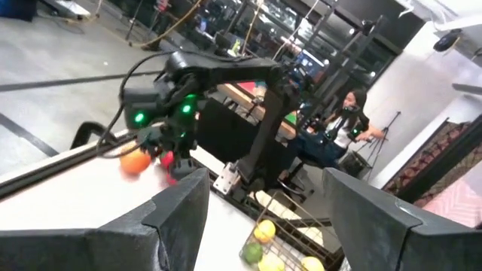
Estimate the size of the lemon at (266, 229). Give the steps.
Actual size ≈ 6.1 cm
Edge pixels: (257, 239), (273, 223)
Size in pixels = √((273 − 257)² + (239 − 223)²) = 23 px
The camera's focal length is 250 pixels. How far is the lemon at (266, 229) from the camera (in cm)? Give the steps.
Distance from the camera = focal length × actual size ÷ size in pixels = 250 × 6.1 ÷ 23 = 66.3 cm
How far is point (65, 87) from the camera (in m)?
2.185
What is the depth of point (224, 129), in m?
1.978
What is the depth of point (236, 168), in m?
0.887
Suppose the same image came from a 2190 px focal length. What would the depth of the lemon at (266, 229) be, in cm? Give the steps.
Distance from the camera = focal length × actual size ÷ size in pixels = 2190 × 6.1 ÷ 23 = 580.8 cm
